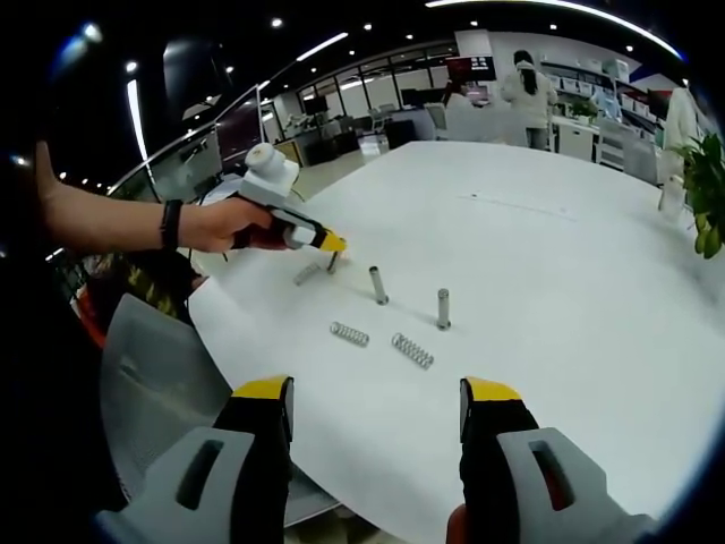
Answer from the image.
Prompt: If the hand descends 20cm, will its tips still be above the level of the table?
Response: nope

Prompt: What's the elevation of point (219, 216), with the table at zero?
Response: 18.1cm

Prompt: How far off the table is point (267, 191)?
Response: 17.8cm

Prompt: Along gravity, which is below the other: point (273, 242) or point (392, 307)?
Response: point (392, 307)

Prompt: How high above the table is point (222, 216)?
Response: 17.9cm

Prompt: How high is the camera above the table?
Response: 23.9cm

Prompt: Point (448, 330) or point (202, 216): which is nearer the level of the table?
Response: point (448, 330)

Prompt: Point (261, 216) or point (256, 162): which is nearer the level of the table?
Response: point (261, 216)

